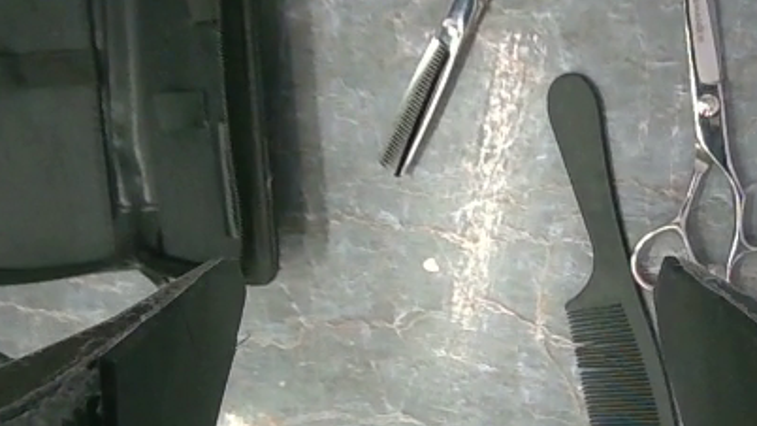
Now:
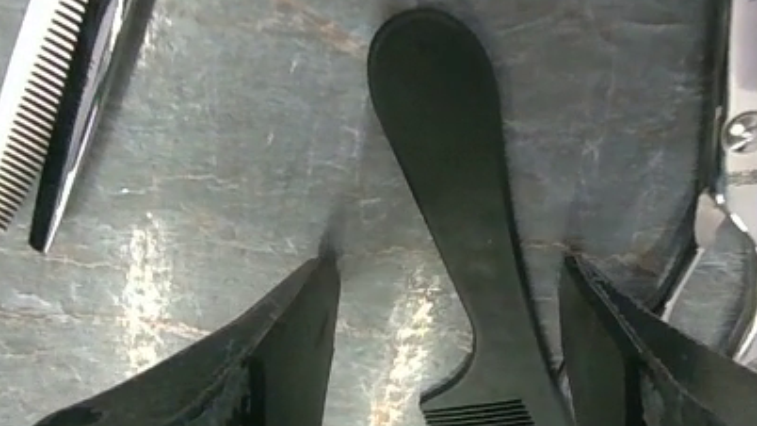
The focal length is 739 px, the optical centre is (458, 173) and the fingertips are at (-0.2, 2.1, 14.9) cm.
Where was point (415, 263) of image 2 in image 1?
[564, 195]
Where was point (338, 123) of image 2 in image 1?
[530, 116]
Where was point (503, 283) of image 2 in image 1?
[606, 215]
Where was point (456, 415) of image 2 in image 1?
[584, 315]
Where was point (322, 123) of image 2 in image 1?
[523, 117]
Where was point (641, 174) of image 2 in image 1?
[669, 139]
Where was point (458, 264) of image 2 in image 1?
[584, 204]
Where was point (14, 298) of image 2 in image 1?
[379, 214]
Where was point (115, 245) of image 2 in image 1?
[428, 182]
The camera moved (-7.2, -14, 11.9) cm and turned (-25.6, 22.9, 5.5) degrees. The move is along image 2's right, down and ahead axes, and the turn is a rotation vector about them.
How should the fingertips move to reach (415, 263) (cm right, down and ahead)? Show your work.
Match in image 1: (564, 195)
Lens distortion: small
Corrected for the turn = (564, 195) rotated by (25.6, -22.9, -5.5) degrees = (238, -159)
Disparity in y = -159 − 263 = -422 px
Pixels from centre = -159 − 173 = -332 px
Depth = (focal length × move down − pixels from centre × move ahead) ÷ disparity = (739 × (-14) − (-332) × 11.9) ÷ (-422) = (-10346 − (-3950.8)) ÷ (-422) = -6395.2 ÷ (-422) = 15.2 cm
Right of the camera = (x − centre x) × depth ÷ focal length = (415 − 458) × 15.2 ÷ 739 = -0.9 cm
Down from the camera = (y − centre y) × depth ÷ focal length = (263 − 173) × 15.2 ÷ 739 = 1.9 cm
Offset = (right, down, depth) − fingertips = (-0.9, 1.9, 15.2) − (-0.2, 2.1, 14.9) = (-0.7, -0.2, 0.3) cm
Is that point where the fingertips would close? yes
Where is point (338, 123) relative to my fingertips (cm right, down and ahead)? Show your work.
Match in image 1: (530, 116)
Lens distortion: small
Corrected for the turn = (530, 116) rotated by (25.6, -22.9, -5.5) degrees = (183, -263)
Disparity in y = -263 − 123 = -386 px
Pixels from centre = -263 − 173 = -436 px
Depth = (focal length × move down − pixels from centre × move ahead) ÷ disparity = (739 × (-14) − (-436) × 11.9) ÷ (-386) = (-10346 − (-5188.4)) ÷ (-386) = -5157.6 ÷ (-386) = 13.4 cm
Right of the camera = (x − centre x) × depth ÷ focal length = (338 − 458) × 13.4 ÷ 739 = -2.2 cm
Down from the camera = (y − centre y) × depth ÷ focal length = (123 − 173) × 13.4 ÷ 739 = -0.9 cm
Offset = (right, down, depth) − fingertips = (-2.2, -0.9, 13.4) − (-0.2, 2.1, 14.9) = (-2.0, -3.0, -1.5) cm
Is that point where the fingertips would close? no
